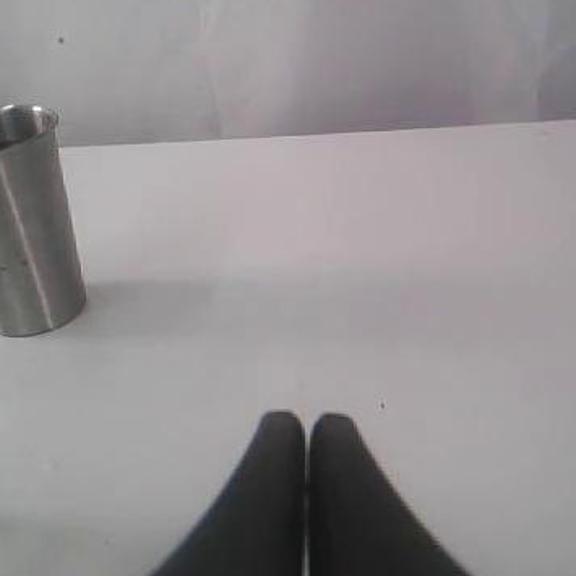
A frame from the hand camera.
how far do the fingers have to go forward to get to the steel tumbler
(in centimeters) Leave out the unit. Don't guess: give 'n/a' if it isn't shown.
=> 28.4
